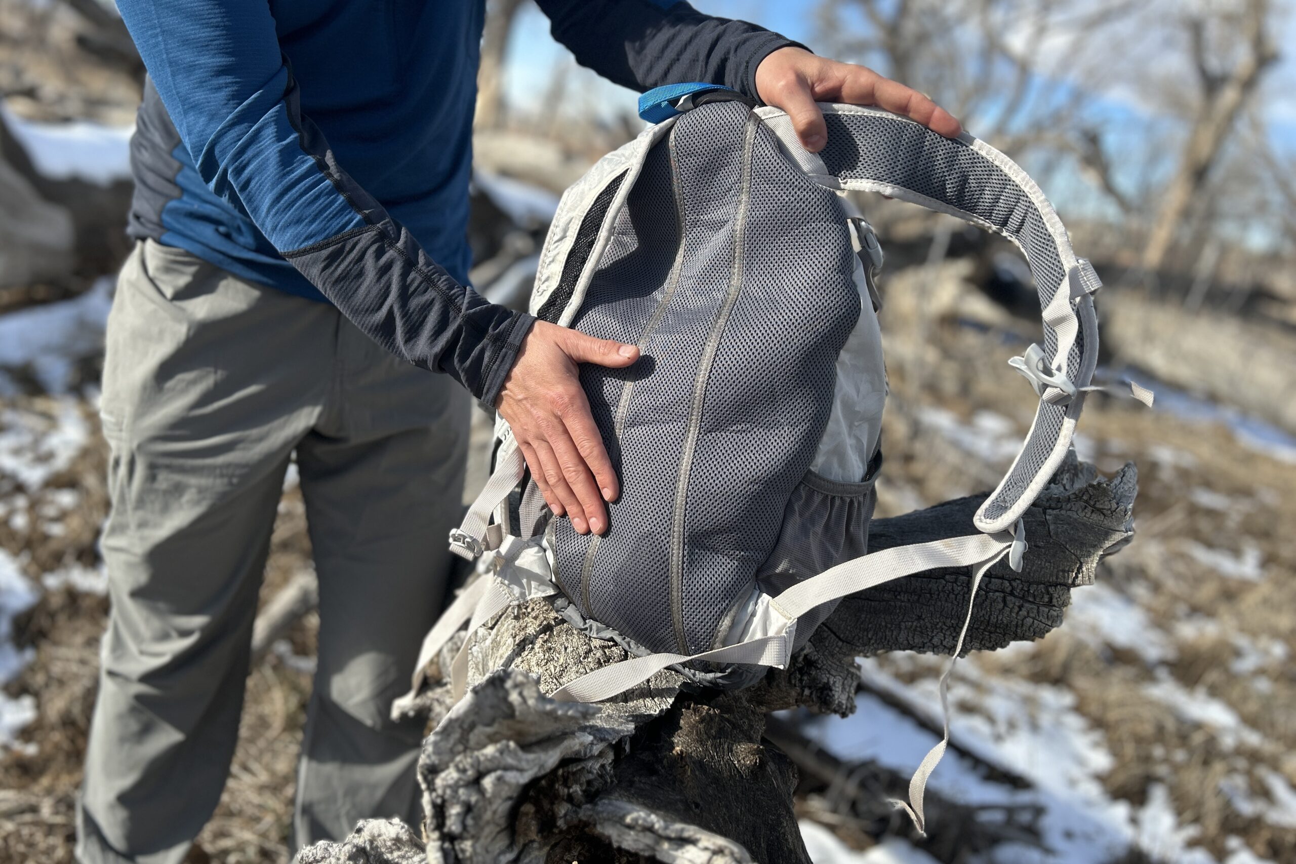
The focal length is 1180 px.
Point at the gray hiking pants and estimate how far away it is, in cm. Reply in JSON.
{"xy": [216, 532], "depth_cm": 128.6}
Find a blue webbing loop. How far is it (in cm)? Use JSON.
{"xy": [670, 96], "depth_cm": 110.8}
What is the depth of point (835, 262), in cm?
103.5
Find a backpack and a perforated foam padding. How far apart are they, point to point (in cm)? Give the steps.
Backpack: pixel (752, 391), depth ≈ 102.6 cm
Perforated foam padding: pixel (706, 375), depth ≈ 102.8 cm
Gap in the image plane ≈ 4.2 cm
Depth gap = 102.8 - 102.6 = 0.2 cm
Straight-line distance = sqrt(gap in the image plane^2 + depth gap^2) = sqrt(4.2^2 + 0.2^2) = 4.2 cm
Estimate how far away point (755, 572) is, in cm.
106.1
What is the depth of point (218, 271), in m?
1.225
